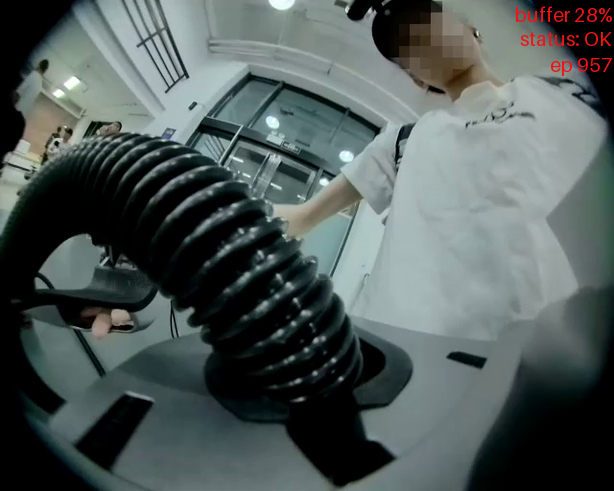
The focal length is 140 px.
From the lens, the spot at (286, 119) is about 2.56 m away.
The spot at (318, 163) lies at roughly 2.54 m from the camera.
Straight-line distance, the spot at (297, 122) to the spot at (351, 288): 3.57 m.
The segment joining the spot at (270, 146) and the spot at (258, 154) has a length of 0.27 m.
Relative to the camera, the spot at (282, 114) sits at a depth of 2.55 m.
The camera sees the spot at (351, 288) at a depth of 2.49 m.
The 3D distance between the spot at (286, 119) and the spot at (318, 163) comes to 1.33 m.
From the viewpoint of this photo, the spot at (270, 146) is 2.38 m away.
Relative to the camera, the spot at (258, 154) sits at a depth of 2.40 m.
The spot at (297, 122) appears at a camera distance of 2.61 m.
